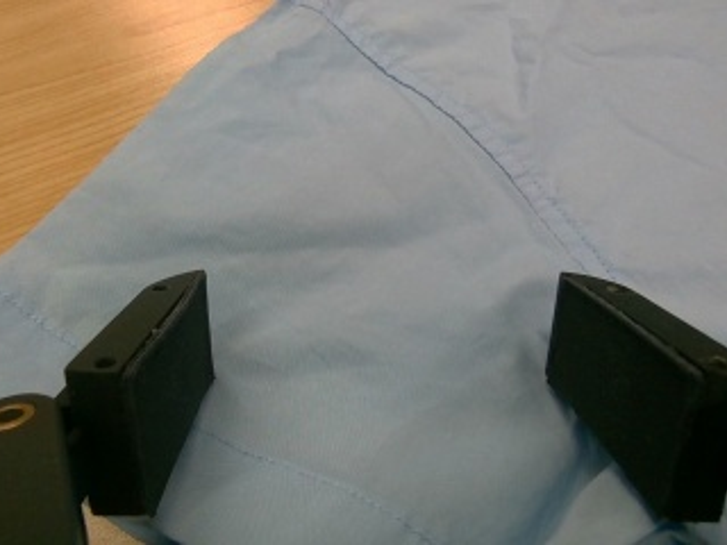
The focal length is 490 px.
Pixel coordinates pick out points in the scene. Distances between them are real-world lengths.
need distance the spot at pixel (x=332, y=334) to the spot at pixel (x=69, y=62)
roughly 126 millimetres
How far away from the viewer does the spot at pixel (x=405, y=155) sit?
roughly 134 millimetres
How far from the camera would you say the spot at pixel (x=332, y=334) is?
roughly 109 millimetres
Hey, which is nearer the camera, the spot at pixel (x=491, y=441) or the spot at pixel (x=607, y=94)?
the spot at pixel (x=491, y=441)
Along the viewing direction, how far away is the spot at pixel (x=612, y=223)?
roughly 126 millimetres
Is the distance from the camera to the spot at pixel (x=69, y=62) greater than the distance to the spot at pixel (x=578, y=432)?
yes
